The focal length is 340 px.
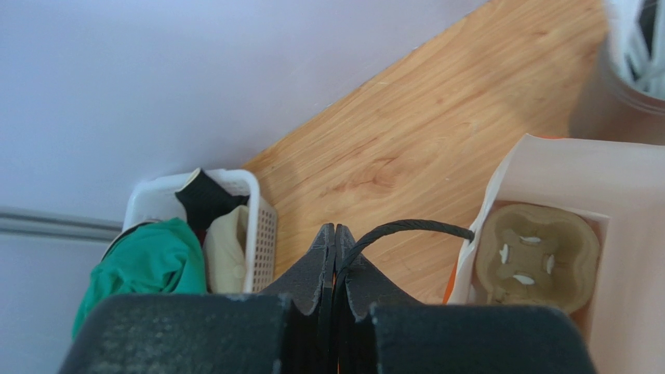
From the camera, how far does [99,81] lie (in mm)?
369

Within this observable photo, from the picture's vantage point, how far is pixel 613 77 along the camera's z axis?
260mm

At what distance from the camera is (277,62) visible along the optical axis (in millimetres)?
435

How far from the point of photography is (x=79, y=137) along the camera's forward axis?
0.42 meters

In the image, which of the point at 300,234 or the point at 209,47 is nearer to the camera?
the point at 209,47

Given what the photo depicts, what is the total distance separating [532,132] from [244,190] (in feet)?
1.29

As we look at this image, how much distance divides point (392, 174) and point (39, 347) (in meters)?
0.54

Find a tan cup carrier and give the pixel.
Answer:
(539, 257)

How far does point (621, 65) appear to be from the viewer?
0.26m

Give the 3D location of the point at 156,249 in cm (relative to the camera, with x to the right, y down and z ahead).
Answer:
(-20.2, 6.7, 37.6)

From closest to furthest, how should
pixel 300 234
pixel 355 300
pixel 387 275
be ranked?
pixel 355 300, pixel 387 275, pixel 300 234

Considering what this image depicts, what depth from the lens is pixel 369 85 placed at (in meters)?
0.53

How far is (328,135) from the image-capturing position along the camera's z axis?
540 mm

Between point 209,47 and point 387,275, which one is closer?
point 209,47

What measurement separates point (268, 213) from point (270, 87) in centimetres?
18.1

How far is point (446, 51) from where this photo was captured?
0.48 m

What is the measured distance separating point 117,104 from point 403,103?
0.37 meters

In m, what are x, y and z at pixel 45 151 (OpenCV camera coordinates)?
(-0.369, -0.049, 0.422)
